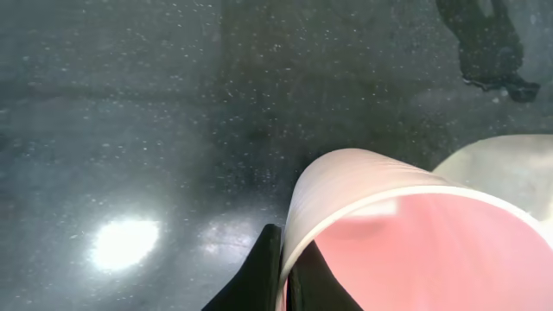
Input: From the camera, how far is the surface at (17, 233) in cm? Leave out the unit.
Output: 13.1
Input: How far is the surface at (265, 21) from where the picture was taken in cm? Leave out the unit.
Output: 14.0
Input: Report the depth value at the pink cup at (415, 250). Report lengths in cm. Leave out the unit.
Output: 12.8
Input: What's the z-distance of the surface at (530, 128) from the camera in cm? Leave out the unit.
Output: 18.0
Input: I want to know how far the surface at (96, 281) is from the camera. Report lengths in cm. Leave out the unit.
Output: 14.0
